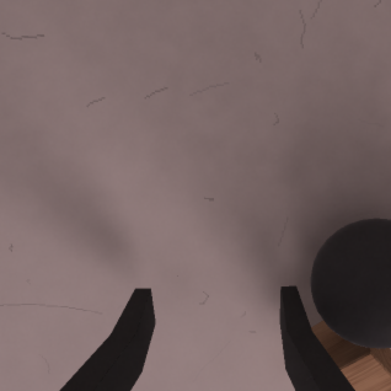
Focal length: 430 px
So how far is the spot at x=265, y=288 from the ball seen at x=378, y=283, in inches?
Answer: 2.1 in.
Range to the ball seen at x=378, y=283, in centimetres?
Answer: 10.8 cm.
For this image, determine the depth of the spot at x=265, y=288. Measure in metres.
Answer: 0.154 m.
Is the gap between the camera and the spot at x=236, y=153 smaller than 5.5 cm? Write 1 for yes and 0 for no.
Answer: 0
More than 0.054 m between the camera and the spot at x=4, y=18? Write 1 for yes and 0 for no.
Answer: 1
